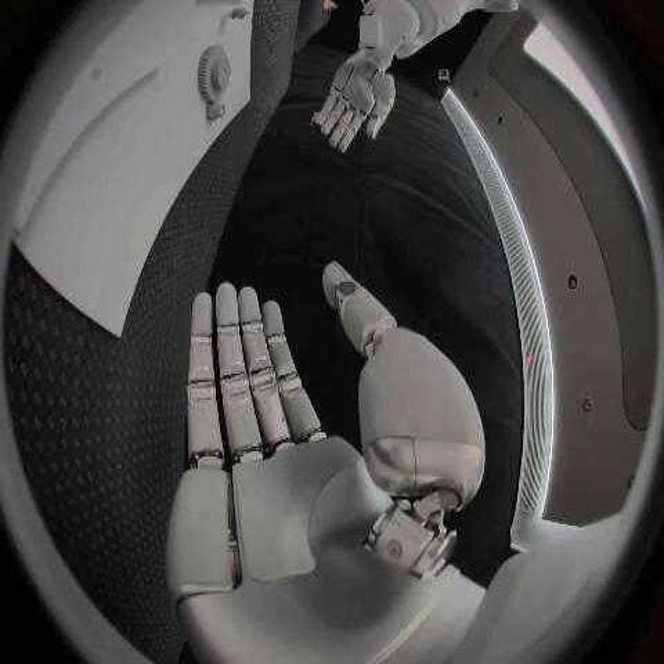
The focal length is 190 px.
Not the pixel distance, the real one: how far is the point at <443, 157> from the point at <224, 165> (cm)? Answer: It comes to 164.3 centimeters.
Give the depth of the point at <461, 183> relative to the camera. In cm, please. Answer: Depth: 103.7 centimeters.
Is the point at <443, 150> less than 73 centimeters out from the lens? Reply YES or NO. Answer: NO
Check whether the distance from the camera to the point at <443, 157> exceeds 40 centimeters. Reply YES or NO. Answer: YES
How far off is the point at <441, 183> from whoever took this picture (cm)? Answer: About 95.0 centimeters.
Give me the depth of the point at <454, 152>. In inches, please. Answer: Roughly 45.9 inches from the viewpoint.
